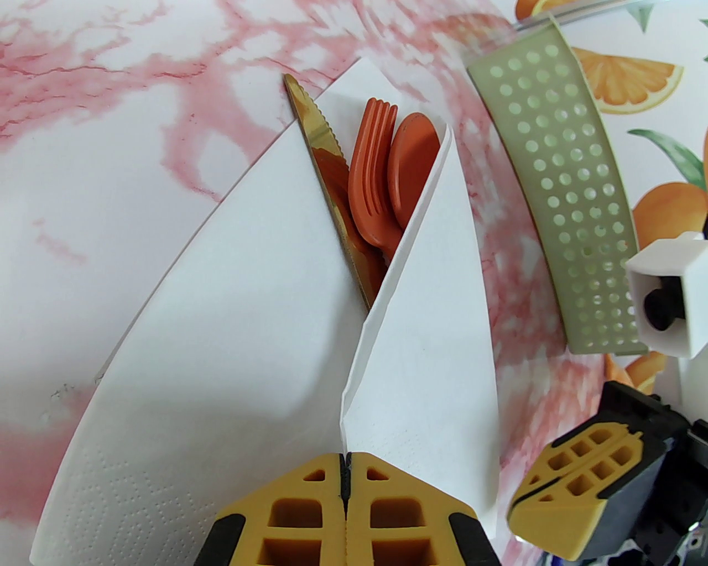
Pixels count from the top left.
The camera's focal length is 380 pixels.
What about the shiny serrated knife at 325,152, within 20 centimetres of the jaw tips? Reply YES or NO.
YES

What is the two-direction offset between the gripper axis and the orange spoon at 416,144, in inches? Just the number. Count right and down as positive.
[+1.3, -2.8]

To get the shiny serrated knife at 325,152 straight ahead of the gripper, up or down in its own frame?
up

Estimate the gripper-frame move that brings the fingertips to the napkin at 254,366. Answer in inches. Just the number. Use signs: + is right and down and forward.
[-0.7, -1.0, +0.4]

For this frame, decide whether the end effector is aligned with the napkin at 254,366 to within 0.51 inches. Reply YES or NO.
NO

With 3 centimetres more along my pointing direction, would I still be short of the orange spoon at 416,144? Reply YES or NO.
YES

